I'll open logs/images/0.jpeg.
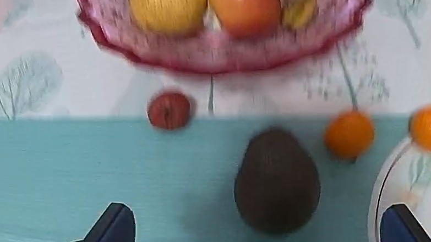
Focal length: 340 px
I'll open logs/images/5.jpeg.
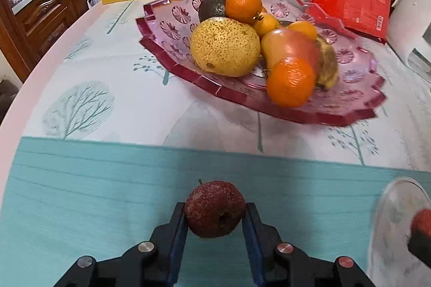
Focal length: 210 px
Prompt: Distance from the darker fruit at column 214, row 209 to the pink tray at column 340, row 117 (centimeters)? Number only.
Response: 10.3

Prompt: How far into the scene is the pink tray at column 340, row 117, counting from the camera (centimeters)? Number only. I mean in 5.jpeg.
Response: 11.9

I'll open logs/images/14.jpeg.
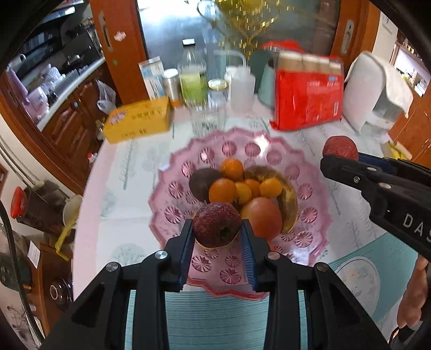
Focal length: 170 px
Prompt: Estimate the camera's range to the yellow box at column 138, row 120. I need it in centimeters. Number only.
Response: 35.6

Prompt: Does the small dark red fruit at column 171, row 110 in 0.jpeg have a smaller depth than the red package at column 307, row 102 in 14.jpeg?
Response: yes

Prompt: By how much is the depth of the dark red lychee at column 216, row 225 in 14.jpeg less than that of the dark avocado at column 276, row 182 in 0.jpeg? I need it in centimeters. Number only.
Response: 10.3

